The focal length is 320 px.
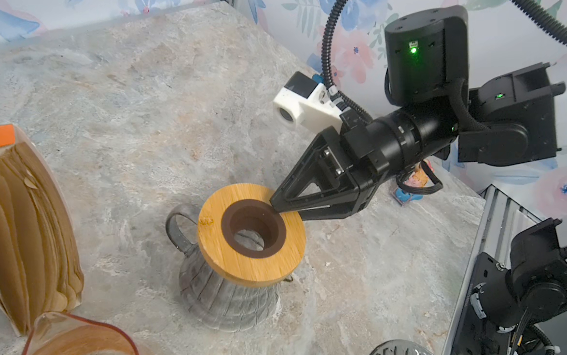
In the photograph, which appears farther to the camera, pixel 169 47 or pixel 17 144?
pixel 169 47

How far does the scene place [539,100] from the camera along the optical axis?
265 mm

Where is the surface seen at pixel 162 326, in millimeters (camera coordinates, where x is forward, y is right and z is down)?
(319, -123, 142)

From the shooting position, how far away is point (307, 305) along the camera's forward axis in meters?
0.378

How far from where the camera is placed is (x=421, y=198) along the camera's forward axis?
57.4cm

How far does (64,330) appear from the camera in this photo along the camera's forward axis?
0.238m

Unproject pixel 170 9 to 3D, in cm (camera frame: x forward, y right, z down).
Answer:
(73.3, -23.2, -31.7)

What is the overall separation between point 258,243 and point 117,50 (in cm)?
44.2

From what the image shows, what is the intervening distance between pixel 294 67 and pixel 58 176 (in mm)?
484

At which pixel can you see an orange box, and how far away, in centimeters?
(12,228), 26.0 centimeters

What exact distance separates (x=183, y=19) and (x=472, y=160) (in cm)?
61.2

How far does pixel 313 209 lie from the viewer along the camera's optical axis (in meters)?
0.327

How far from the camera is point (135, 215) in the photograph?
39.3 cm

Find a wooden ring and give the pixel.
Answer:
(253,263)

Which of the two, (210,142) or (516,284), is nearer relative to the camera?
(516,284)

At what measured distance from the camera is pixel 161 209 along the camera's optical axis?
408mm

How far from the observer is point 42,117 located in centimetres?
44.5

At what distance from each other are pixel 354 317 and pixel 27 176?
1.178 feet

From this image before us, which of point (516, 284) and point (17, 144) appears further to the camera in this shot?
point (516, 284)
